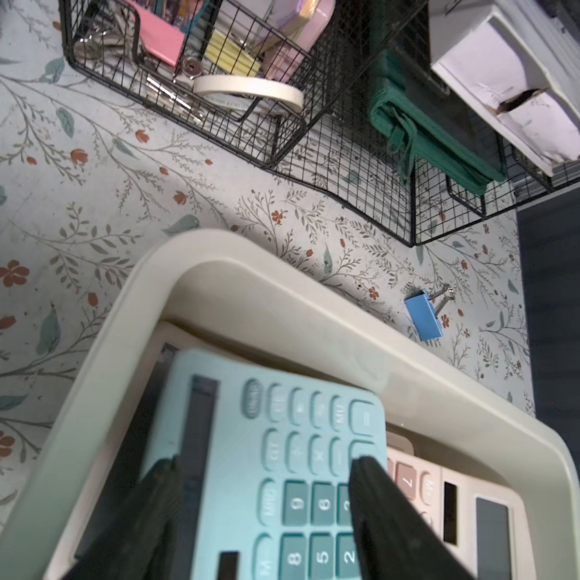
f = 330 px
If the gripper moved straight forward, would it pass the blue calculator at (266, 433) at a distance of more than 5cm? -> Nope.
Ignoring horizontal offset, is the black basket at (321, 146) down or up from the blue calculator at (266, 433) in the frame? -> Up.
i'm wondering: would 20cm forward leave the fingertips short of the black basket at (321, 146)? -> Yep.
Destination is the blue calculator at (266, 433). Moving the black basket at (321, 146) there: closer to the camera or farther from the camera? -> Closer.
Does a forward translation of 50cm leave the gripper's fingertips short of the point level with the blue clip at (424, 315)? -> Nope.
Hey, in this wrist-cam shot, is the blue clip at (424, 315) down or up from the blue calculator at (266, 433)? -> Up.
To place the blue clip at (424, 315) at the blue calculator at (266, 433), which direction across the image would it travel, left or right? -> Left.
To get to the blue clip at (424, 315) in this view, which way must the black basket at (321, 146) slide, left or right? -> Right.
